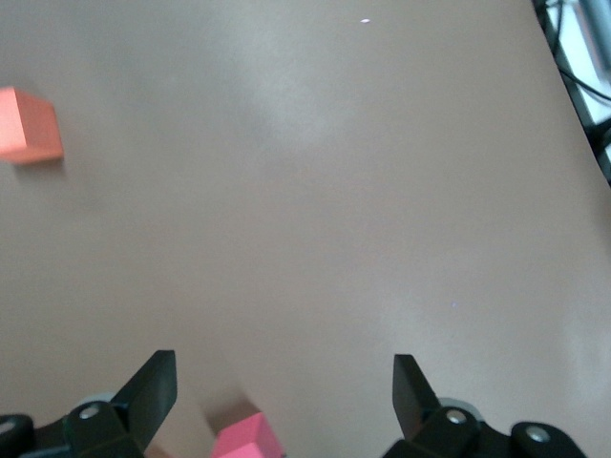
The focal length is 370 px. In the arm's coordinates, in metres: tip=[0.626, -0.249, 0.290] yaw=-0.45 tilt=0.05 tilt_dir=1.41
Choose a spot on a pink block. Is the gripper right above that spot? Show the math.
Pink block: at (31, 138)
Where the gripper would land: (303, 273)
Error right in the image: about -0.298 m
Error up in the image: about 0.159 m
Image right, in the arm's axes = (cos(yaw), sin(yaw)) = (cos(-0.45), sin(-0.45)) = (0.900, -0.435)
Image up, in the arm's axes = (-sin(yaw), cos(yaw)) = (0.435, 0.900)
Move = error right * image right + error up * image up = -0.298 * (0.900, -0.435) + 0.159 * (0.435, 0.900) = (-0.199, 0.273) m
New position = tip + move = (0.626, -0.249) + (-0.199, 0.273) = (0.427, 0.024) m
Length of the move = sqrt((-0.199)^2 + 0.273^2) = 0.338 m
Lined up (within 0.02 m)? 0.338 >= 0.02, so no
